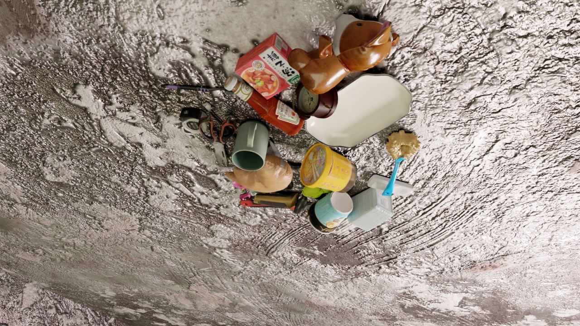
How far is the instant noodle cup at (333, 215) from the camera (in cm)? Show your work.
Edge pixels: (311, 225), (351, 198)
Physical span ≈ 14.5 cm
Span in the image = √((351 - 311)² + (225 - 198)²) = 48 px
Focal length ≈ 420 px
Depth = focal length · physical span / span in the image = 420 · 14.5 / 48 = 126.9 cm
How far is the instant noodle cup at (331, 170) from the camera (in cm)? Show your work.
Edge pixels: (300, 168), (356, 168)
Physical span ≈ 15.0 cm
Span in the image = 356 - 300 = 56 px
Depth = focal length · physical span / span in the image = 420 · 15.0 / 56 = 112.5 cm
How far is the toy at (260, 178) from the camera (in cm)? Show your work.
Edge pixels: (238, 183), (289, 163)
Physical span ≈ 15.4 cm
Span in the image = √((289 - 238)² + (183 - 163)²) = 55 px
Depth = focal length · physical span / span in the image = 420 · 15.4 / 55 = 117.6 cm
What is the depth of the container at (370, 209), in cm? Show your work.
Edge pixels: (349, 214), (393, 214)
Physical span ≈ 13.2 cm
Span in the image = 393 - 349 = 44 px
Depth = focal length · physical span / span in the image = 420 · 13.2 / 44 = 126.0 cm
